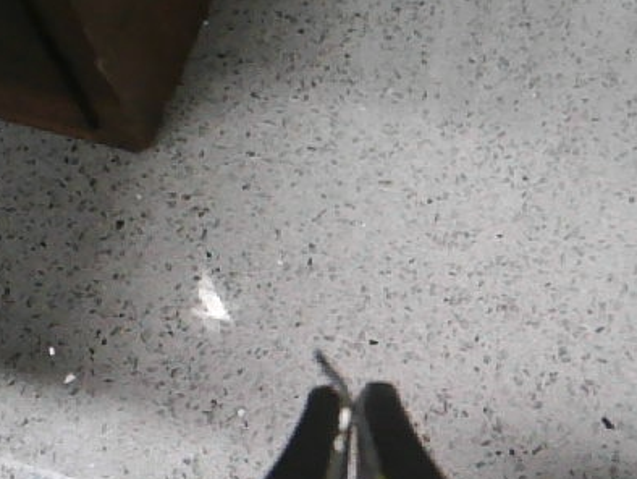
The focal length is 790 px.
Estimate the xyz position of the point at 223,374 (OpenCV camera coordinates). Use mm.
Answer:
(-28, 41, 241)

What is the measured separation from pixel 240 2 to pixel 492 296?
0.465ft

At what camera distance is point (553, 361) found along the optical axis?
0.24 m

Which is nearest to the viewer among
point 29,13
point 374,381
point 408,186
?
point 29,13

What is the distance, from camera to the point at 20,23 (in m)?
0.20

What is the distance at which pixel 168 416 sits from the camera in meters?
0.24

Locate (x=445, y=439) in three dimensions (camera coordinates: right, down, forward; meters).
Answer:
(0.037, 0.059, 0.232)

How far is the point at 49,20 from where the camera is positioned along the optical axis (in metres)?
0.20

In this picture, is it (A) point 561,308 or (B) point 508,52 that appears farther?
(B) point 508,52

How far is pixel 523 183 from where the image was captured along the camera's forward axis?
0.859 ft

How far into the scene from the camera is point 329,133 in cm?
27.1

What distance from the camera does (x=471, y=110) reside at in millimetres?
273

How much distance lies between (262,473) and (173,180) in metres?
0.10

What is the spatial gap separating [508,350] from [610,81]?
0.11 metres

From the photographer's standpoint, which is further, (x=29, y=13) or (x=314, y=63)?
(x=314, y=63)

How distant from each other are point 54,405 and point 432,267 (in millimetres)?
121

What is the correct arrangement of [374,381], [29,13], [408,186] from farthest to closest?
[408,186] → [374,381] → [29,13]

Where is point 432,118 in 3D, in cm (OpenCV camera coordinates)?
(4.0, -4.2, 27.2)

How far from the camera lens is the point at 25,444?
0.775 ft

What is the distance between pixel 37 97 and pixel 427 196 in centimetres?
12.5

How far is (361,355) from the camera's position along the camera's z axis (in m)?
0.24

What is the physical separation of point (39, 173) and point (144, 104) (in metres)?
0.05
